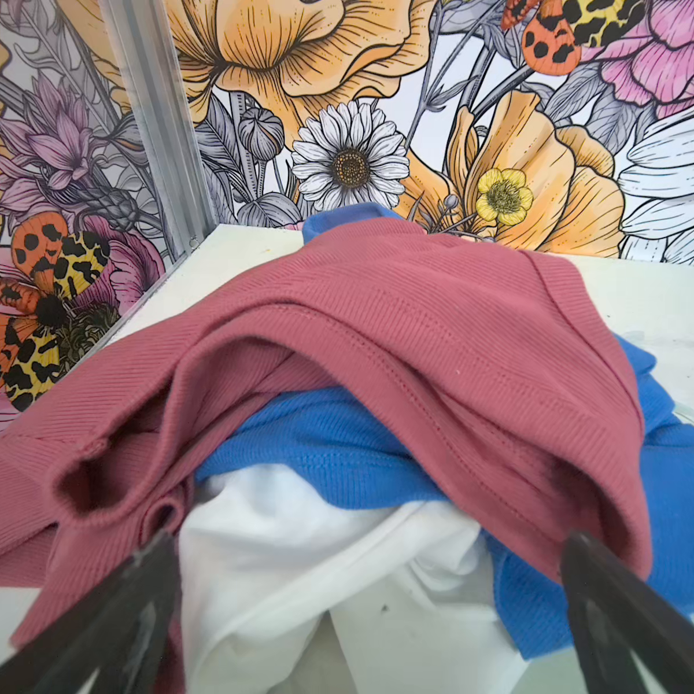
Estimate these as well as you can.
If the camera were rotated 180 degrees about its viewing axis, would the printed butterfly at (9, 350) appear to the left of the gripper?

No

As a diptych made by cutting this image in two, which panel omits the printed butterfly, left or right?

Right

